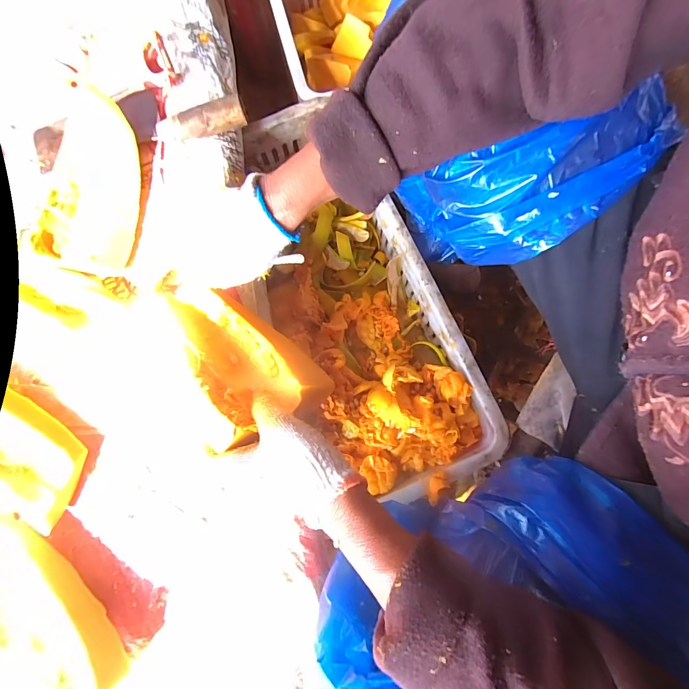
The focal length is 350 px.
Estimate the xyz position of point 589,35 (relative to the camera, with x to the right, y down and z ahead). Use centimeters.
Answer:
(12.4, -15.7, 17.8)

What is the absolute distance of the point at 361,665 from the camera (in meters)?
0.246

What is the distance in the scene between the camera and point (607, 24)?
0.566ft

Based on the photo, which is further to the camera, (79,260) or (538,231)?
(79,260)

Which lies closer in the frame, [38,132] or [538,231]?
[538,231]

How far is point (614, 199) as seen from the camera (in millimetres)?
278

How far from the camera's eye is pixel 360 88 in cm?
23.0

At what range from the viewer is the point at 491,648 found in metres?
0.187

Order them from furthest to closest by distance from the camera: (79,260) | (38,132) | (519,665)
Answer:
(38,132) → (79,260) → (519,665)

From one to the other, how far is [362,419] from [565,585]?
23.1 cm

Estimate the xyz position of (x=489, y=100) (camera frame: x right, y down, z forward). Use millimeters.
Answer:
(95, -160, 230)

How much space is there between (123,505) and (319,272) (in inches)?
14.06

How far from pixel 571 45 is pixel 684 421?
8.51 inches

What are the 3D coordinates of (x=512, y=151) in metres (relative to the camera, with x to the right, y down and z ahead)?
(0.132, -0.151, 0.274)

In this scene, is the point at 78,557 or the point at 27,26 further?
the point at 27,26

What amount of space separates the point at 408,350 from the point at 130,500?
348 mm

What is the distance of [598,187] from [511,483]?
0.817ft

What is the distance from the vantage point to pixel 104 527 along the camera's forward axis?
0.335 m

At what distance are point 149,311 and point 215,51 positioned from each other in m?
0.339

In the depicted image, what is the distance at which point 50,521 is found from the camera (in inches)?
12.21

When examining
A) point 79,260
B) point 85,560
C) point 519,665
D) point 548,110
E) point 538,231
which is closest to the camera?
point 519,665

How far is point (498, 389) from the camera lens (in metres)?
0.680

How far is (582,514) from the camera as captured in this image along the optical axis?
256 mm
